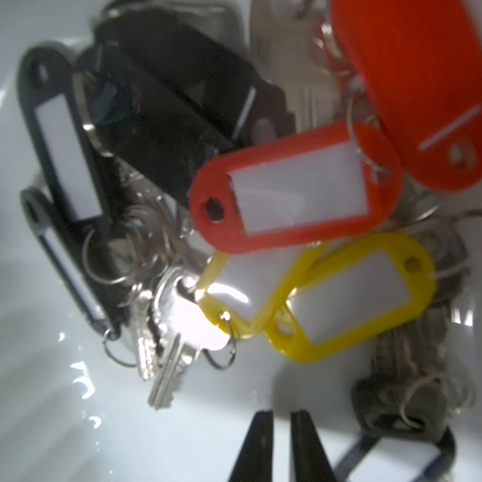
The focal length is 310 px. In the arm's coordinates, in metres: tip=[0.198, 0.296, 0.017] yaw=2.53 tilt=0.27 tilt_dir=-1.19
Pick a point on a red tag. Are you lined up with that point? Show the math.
Red tag: pixel (407, 38)
Spot straight below the gripper: (274, 410)
Gap right in the picture ≈ 0.027 m
Gap up in the picture ≈ 0.096 m
Picture right, in the arm's axes = (cos(yaw), sin(yaw)) = (cos(2.53), sin(2.53)) = (-0.819, 0.574)
Picture up, in the arm's axes = (-sin(yaw), cos(yaw)) = (-0.574, -0.819)
Move = gap right · picture right + gap up · picture up = 0.027 · (-0.819, 0.574) + 0.096 · (-0.574, -0.819) = (-0.077, -0.063) m
Target = tip + move = (0.198, 0.296) + (-0.077, -0.063) = (0.121, 0.233) m
Length of the move = √((-0.077)² + (-0.063)²) = 0.099 m
Lined up (within 0.02 m)? 0.099 ≥ 0.02, so no
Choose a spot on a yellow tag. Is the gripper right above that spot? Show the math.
Yellow tag: pixel (367, 288)
Spot straight below the gripper: (274, 410)
Gap right in the picture ≈ 0.024 m
Gap up in the picture ≈ 0.045 m
Picture right, in the arm's axes = (cos(yaw), sin(yaw)) = (cos(2.53), sin(2.53)) = (-0.819, 0.574)
Picture up, in the arm's axes = (-sin(yaw), cos(yaw)) = (-0.574, -0.819)
Move = gap right · picture right + gap up · picture up = 0.024 · (-0.819, 0.574) + 0.045 · (-0.574, -0.819) = (-0.045, -0.023) m
Target = tip + move = (0.198, 0.296) + (-0.045, -0.023) = (0.153, 0.273) m
Length of the move = √((-0.045)² + (-0.023)²) = 0.051 m
Lined up (within 0.02 m)? 0.051 ≥ 0.02, so no
